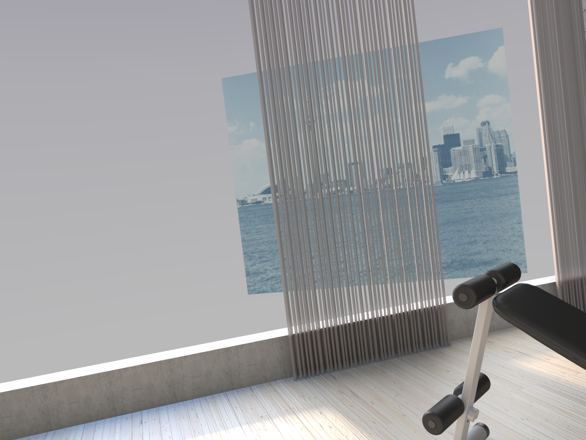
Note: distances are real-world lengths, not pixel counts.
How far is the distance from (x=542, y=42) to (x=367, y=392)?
2.71 metres

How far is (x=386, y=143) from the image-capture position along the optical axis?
3.24 meters

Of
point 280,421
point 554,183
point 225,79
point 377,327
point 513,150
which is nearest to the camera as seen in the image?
point 280,421

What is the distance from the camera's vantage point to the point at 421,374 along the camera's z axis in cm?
292

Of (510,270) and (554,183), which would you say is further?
(554,183)

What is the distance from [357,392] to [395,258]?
903 mm

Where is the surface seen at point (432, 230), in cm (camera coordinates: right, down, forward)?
(92, 7, 334)

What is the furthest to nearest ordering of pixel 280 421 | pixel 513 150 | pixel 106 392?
pixel 513 150, pixel 106 392, pixel 280 421

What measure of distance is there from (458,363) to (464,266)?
3001cm

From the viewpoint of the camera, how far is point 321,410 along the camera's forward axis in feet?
8.50

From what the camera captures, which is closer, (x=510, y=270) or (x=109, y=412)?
(x=510, y=270)

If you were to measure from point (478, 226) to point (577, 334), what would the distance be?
3130 cm

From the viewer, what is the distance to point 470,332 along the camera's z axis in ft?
11.5

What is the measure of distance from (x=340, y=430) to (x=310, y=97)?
1.89 m

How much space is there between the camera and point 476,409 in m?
1.87

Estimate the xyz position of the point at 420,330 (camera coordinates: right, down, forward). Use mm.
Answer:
(833, 718, 3306)

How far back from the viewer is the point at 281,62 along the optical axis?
3.03 m

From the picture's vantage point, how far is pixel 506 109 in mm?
30313

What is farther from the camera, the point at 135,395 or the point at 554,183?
the point at 554,183

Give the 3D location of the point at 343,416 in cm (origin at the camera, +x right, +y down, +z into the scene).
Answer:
(25, 96, 249)

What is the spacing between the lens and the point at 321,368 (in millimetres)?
3107

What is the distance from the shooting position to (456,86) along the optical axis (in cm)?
3084

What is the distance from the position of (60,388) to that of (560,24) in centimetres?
403
